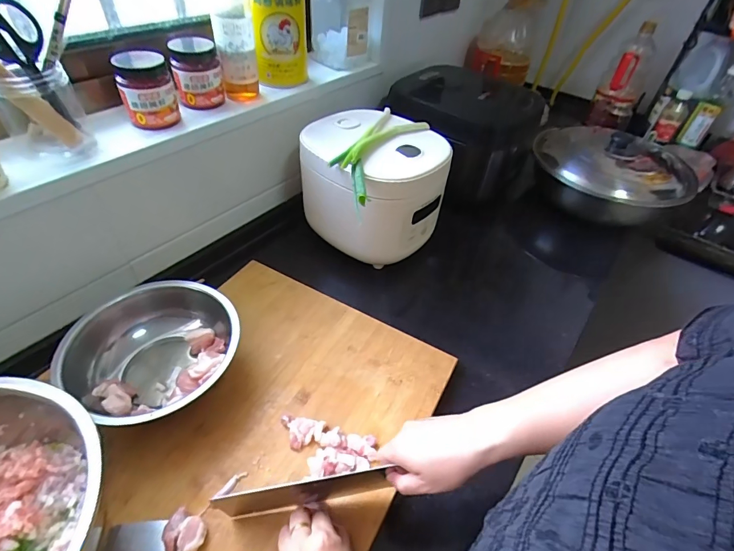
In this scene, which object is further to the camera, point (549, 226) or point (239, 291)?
point (549, 226)

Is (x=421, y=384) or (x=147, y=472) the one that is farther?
(x=421, y=384)

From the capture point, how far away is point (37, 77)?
435 millimetres

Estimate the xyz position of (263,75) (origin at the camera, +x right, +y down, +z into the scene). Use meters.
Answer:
(-0.181, -0.350, 0.683)

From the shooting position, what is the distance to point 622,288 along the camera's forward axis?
912mm

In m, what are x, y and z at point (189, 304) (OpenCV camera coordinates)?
(-0.248, 0.041, 0.544)

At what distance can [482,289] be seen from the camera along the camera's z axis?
965 mm

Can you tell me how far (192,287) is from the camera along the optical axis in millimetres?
543

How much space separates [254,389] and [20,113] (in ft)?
1.416

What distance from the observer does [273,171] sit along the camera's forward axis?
2.479ft

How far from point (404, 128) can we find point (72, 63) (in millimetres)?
507

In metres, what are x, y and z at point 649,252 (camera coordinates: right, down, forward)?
(0.627, -0.051, 0.867)

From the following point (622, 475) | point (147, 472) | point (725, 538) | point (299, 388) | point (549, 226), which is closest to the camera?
point (725, 538)

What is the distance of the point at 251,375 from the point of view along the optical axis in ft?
1.713

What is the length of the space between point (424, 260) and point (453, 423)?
23.39 inches

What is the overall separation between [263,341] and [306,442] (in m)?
0.163

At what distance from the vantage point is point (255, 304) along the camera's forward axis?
605 millimetres

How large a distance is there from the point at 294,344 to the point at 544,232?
0.651 m

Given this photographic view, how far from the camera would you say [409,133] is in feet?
2.109

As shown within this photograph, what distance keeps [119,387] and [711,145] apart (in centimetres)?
143.8

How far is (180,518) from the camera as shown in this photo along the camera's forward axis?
395 millimetres

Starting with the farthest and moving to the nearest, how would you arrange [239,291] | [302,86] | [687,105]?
[687,105] > [302,86] > [239,291]

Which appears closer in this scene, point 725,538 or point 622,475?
point 725,538
